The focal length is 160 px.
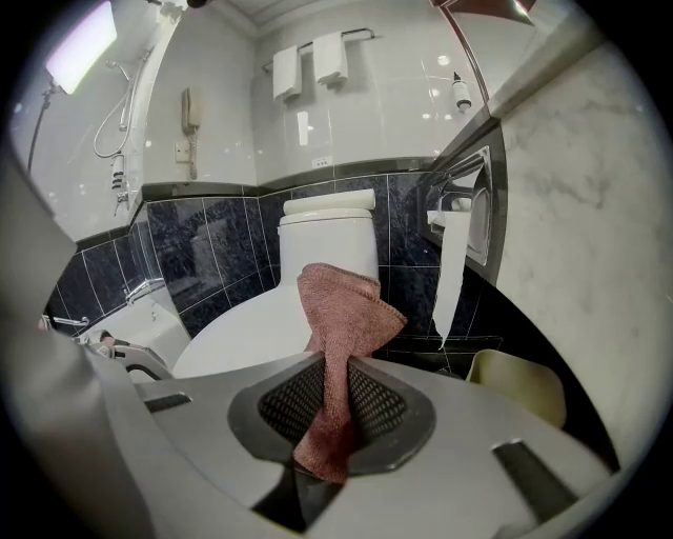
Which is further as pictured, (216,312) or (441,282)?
(216,312)

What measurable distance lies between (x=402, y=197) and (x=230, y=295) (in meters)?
0.879

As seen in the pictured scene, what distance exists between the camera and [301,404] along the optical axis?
7.3 centimetres

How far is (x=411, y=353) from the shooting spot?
0.726 m

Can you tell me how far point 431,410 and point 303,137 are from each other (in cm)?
91.2

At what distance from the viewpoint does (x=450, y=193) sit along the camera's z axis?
262mm

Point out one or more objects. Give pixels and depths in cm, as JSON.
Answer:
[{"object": "cloth", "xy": [342, 306], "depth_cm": 11.1}]

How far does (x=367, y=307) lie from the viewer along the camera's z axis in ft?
0.376

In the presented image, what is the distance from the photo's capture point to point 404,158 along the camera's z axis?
1.744 ft

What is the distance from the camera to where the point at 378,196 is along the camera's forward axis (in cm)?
62.1

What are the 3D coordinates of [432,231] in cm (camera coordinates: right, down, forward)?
(27.9, -12.5, 42.3)

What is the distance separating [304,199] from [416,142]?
0.537 metres

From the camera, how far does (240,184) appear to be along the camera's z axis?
65.7cm

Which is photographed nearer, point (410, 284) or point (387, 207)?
point (387, 207)

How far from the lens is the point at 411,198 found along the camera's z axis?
58.3 centimetres

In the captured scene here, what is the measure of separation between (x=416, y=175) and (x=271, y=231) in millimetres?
768

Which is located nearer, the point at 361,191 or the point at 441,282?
the point at 441,282

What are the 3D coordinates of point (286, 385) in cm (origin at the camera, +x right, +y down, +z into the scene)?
(-2.5, 5.3, 6.4)
